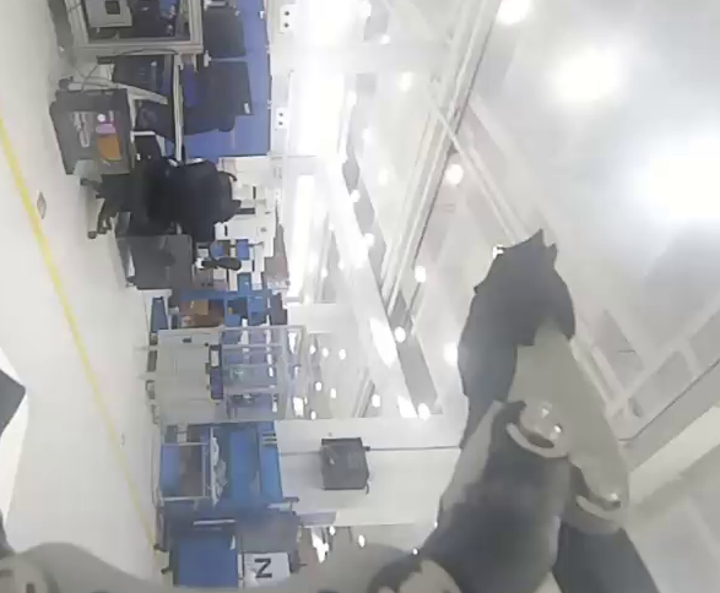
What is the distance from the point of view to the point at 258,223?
594.8 cm

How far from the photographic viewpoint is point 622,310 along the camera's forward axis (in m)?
4.486

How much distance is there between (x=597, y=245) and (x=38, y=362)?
3.955m

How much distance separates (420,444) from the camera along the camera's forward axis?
272.45 inches

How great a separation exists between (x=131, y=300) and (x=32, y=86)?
2.750 m

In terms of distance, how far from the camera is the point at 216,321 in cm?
570.7

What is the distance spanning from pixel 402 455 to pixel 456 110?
3887mm

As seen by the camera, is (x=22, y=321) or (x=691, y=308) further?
(x=691, y=308)

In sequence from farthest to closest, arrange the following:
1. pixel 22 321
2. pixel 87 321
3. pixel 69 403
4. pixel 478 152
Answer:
pixel 478 152, pixel 87 321, pixel 69 403, pixel 22 321

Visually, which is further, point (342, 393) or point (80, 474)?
point (342, 393)

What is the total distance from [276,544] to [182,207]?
4.078 metres

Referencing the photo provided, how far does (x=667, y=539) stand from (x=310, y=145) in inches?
180.90

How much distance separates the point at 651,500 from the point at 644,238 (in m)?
2.154

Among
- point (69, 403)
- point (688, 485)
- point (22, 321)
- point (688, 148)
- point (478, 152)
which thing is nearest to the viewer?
point (22, 321)

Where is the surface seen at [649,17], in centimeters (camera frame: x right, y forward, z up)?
(180.8, 395.1, 186.3)

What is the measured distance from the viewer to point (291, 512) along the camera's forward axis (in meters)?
6.275

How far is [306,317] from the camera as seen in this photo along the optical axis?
6.602 meters

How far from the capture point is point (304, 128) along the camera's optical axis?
5975mm

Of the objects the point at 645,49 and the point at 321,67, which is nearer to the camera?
the point at 645,49

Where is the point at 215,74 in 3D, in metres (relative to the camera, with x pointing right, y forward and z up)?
(-0.968, 3.361, 1.489)

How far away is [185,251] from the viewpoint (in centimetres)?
426.7

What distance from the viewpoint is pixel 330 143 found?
6237 millimetres

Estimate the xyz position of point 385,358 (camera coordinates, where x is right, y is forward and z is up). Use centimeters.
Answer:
(19.5, 694.5, -69.0)
